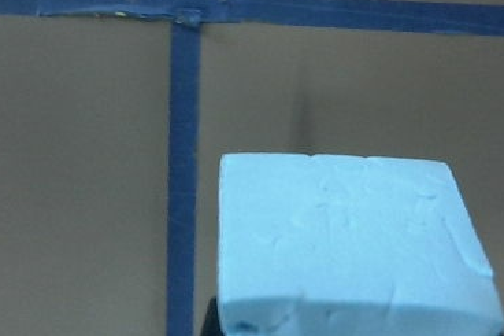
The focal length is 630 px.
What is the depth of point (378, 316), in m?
0.121
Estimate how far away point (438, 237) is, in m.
0.138
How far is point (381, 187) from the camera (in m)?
0.154
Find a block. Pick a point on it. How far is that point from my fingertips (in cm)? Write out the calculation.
Where the fingertips would meet: at (344, 334), depth ≈ 16.0 cm
Block: at (358, 299), depth ≈ 12.0 cm
Forward = object depth - fingertip depth = 12.0 - 16.0 = -4.0 cm
Right of the fingertips ≈ 0.0 cm
Down from the fingertips ≈ -2.1 cm
Total distance = sqrt(forward^2 + right^2 + down^2) = sqrt((-4.0)^2 + 0.0^2 + (-2.1)^2) = 4.5 cm
